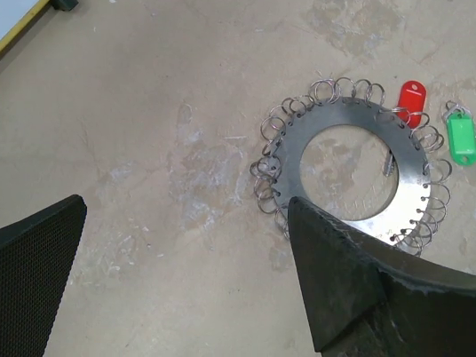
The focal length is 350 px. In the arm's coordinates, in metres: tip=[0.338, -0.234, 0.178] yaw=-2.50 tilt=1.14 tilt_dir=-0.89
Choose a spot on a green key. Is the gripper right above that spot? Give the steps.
Green key: pixel (460, 122)
Spot straight below the gripper: (206, 230)
Offset right in the picture ≈ 0.231 m
Offset up in the picture ≈ 0.094 m
Picture right, in the arm's axes = (cos(yaw), sin(yaw)) = (cos(-2.50), sin(-2.50)) = (-0.801, -0.598)
Picture up, in the arm's axes = (-sin(yaw), cos(yaw)) = (0.598, -0.801)
Move = offset right × picture right + offset up × picture up = 0.231 × (-0.801, -0.598) + 0.094 × (0.598, -0.801) = (-0.129, -0.213) m
Target = tip + move = (0.338, -0.234) + (-0.129, -0.213) = (0.209, -0.447) m
Distance to move = √((-0.129)² + (-0.213)²) = 0.249 m
Lined up (within 0.02 m)? 0.249 ≥ 0.02, so no
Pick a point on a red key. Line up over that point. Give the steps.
Red key: pixel (412, 92)
Spot straight below the gripper: (206, 230)
Offset right in the picture ≈ 0.194 m
Offset up in the picture ≈ 0.125 m
Picture right, in the arm's axes = (cos(yaw), sin(yaw)) = (cos(-2.50), sin(-2.50)) = (-0.801, -0.598)
Picture up, in the arm's axes = (-sin(yaw), cos(yaw)) = (0.598, -0.801)
Move = offset right × picture right + offset up × picture up = 0.194 × (-0.801, -0.598) + 0.125 × (0.598, -0.801) = (-0.081, -0.216) m
Target = tip + move = (0.338, -0.234) + (-0.081, -0.216) = (0.257, -0.450) m
Distance to move = √((-0.081)² + (-0.216)²) = 0.231 m
Lined up before moving (within 0.02 m)? 0.231 ≥ 0.02, so no
